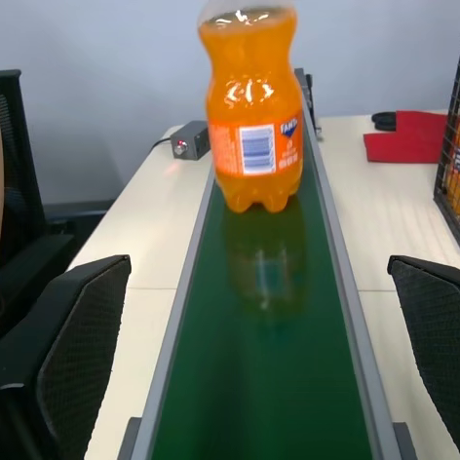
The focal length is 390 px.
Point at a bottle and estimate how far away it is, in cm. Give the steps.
Position in the image: (255, 117)
Edges: (206, 108), (303, 101)
Span in the image = sqrt((303 - 206)^2 + (108 - 101)^2) = 97 px
Physical span: about 6.2 cm
Depth = focal length * physical span / span in the image = 390 * 6.2 / 97 = 24.9 cm
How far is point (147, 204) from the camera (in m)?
0.464
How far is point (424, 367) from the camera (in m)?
0.085
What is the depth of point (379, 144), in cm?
47.9
